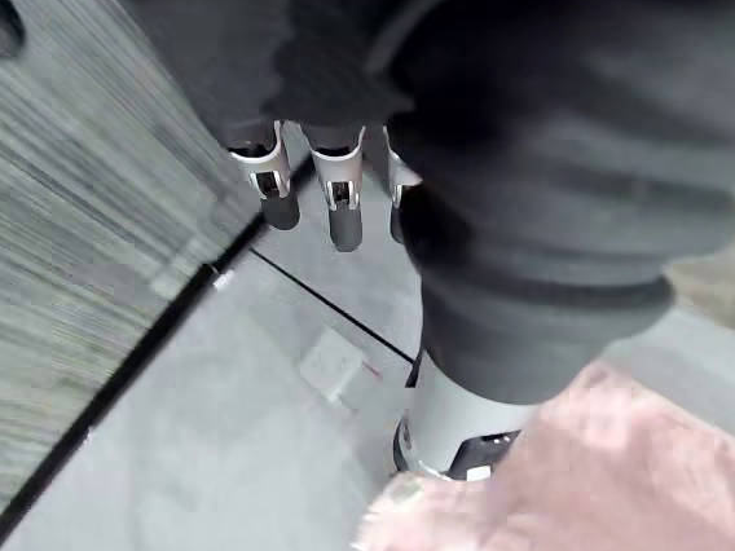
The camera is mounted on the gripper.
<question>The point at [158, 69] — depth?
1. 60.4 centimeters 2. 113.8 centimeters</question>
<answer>1</answer>
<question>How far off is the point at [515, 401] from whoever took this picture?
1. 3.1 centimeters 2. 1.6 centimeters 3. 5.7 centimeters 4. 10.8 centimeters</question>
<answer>4</answer>
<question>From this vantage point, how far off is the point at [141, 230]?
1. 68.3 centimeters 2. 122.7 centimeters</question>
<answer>1</answer>
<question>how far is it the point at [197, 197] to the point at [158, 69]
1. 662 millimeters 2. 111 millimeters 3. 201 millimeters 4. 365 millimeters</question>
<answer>3</answer>
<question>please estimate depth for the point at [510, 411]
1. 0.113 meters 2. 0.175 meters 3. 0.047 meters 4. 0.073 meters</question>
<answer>1</answer>
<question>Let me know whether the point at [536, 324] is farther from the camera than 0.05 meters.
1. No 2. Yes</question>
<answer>2</answer>
